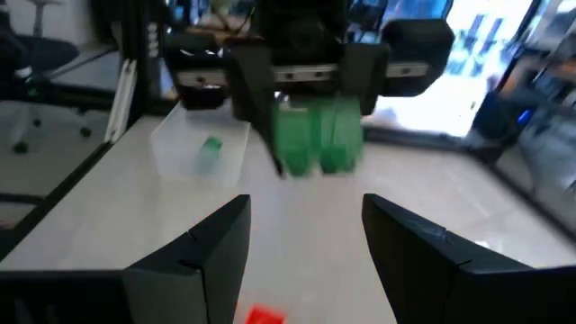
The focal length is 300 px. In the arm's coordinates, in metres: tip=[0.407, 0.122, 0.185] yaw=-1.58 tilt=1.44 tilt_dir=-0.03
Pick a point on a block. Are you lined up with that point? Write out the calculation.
Block: at (317, 135)
Going straight down, the gripper lands: below the image
Offset right in the image ≈ 0.003 m
Offset up in the image ≈ 0.039 m
Image right, in the arm's axes = (cos(yaw), sin(yaw)) = (cos(-1.58), sin(-1.58)) = (-0.009, -1.000)
Image up, in the arm's axes = (-sin(yaw), cos(yaw)) = (1.000, -0.009)
Move = offset right × image right + offset up × image up = 0.003 × (-0.009, -1.000) + 0.039 × (1.000, -0.009) = (0.039, -0.003) m
Target = tip + move = (0.407, 0.122) + (0.039, -0.003) = (0.446, 0.119) m
Distance to move = √(0.039² + (-0.003)²) = 0.039 m
Lined up (within 0.02 m)? 0.039 ≥ 0.02, so no
